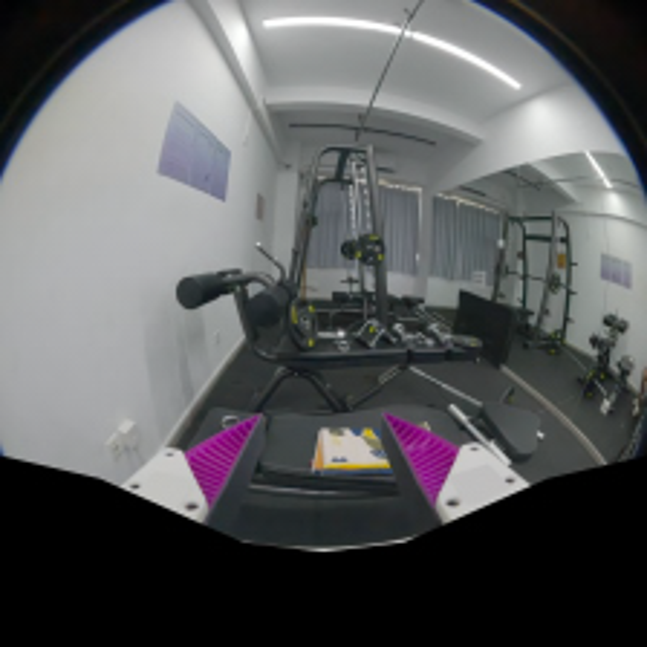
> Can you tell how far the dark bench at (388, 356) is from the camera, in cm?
124.9
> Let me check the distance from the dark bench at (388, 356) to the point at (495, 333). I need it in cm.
208.5
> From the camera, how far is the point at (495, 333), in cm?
247.2
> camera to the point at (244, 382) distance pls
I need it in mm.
2010
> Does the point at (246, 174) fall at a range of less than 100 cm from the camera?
no
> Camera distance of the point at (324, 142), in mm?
3766
